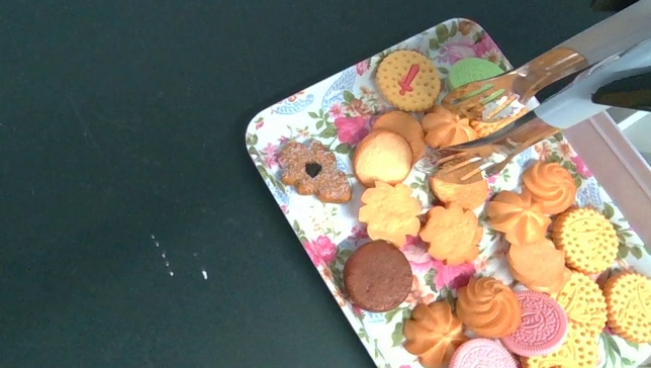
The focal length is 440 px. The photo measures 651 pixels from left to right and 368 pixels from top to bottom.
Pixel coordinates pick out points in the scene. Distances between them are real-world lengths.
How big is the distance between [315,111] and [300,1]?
0.097m

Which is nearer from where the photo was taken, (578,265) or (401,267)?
(401,267)

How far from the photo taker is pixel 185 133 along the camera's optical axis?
0.304 meters

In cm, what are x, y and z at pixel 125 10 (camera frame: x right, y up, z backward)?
(-14.7, 12.8, -32.4)

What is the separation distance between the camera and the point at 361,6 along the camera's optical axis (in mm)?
357

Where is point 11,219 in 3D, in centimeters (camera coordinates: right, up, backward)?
(-19.5, -2.2, -27.1)

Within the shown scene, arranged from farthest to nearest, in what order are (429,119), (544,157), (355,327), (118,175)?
(544,157)
(429,119)
(118,175)
(355,327)

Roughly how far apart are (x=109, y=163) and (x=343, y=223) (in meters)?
0.160

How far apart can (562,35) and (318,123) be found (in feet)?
0.775

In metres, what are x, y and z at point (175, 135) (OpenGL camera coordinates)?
(-0.103, 0.033, -0.302)

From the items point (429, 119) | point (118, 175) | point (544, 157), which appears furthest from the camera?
point (544, 157)

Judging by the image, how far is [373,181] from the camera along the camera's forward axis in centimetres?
30.2

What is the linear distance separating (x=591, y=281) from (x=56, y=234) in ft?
1.171

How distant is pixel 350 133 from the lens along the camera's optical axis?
1.049 feet

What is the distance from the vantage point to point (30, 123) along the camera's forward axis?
290mm

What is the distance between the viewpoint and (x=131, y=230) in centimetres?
28.0

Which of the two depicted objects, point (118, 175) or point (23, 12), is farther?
point (23, 12)

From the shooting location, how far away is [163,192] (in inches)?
11.41

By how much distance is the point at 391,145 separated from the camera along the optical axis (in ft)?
0.998

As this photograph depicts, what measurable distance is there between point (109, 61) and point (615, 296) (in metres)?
0.391

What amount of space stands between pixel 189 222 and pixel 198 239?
12 mm

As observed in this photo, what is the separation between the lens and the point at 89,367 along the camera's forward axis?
0.834ft

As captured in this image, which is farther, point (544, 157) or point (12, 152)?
point (544, 157)
